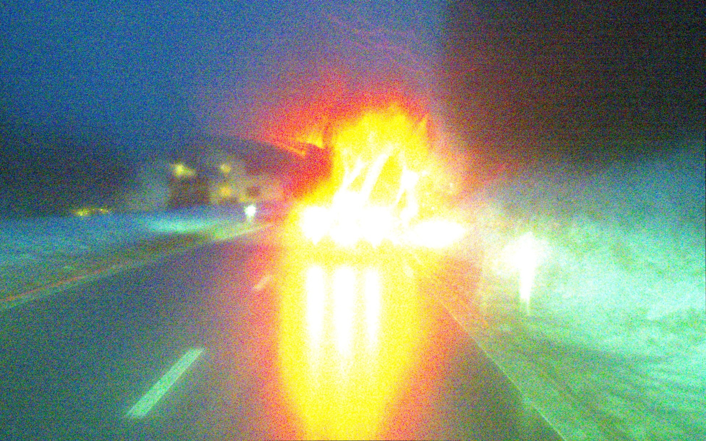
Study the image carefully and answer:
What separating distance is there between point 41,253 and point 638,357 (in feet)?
53.9

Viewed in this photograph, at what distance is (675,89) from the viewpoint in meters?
22.3

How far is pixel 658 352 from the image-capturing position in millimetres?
12584

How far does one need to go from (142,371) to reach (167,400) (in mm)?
1504

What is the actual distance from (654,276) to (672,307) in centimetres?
225

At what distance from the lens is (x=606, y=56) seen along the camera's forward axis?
29.5m

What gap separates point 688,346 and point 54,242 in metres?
20.3

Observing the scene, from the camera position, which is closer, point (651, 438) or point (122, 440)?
point (651, 438)

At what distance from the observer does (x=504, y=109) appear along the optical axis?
2087 inches

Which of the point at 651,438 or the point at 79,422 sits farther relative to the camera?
the point at 79,422

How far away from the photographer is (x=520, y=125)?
53.1 meters

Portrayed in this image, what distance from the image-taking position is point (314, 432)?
26.2 feet

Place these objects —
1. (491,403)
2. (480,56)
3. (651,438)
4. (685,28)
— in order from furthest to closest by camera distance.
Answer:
(480,56)
(685,28)
(491,403)
(651,438)

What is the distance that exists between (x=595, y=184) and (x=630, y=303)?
9.29 metres

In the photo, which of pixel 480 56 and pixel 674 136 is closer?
pixel 674 136

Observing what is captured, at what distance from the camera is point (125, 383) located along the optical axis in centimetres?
1015

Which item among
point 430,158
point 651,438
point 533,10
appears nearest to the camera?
point 651,438

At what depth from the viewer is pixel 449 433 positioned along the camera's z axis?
8268 mm

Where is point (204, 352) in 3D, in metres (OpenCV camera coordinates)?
(-1.37, 1.27, 11.81)

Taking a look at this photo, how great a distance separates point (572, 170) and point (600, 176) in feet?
20.7

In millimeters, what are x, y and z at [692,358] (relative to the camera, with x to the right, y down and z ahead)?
(3095, 1285, 11417)

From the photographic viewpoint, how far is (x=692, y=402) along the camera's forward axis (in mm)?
8980

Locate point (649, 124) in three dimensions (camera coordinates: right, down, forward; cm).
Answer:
(537, -165, 2267)
